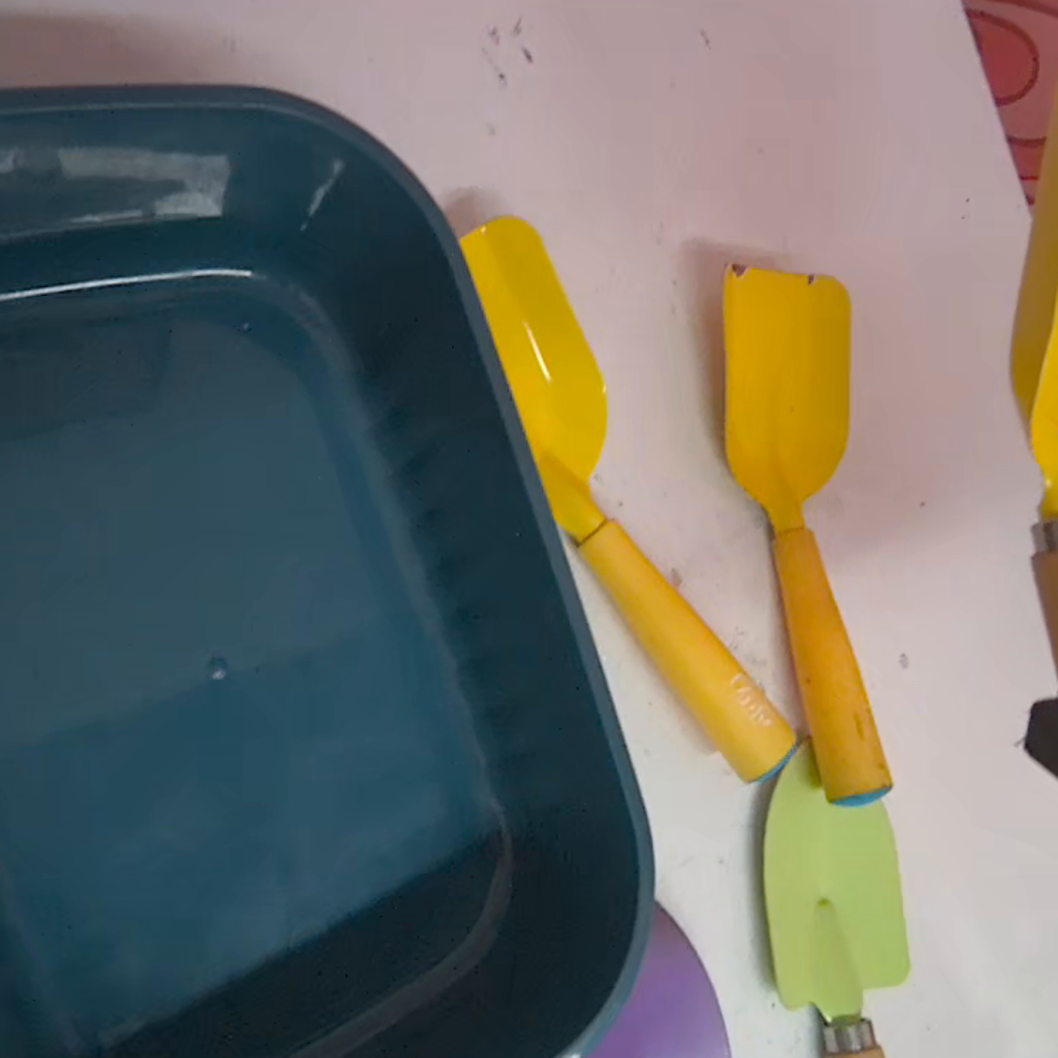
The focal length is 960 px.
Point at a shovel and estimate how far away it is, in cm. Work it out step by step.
Position in the image: (548, 359)
Edges: (472, 232), (754, 780)
Size in the image = √((754 − 472)² + (780 − 232)²) = 616 px
True size ≈ 20.0 cm
Distance = focal length × true size ÷ size in the image = 960 × 20.0 ÷ 616 = 31.2 cm
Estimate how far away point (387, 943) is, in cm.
28.5
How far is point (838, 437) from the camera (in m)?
0.40
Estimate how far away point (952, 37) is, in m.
0.51
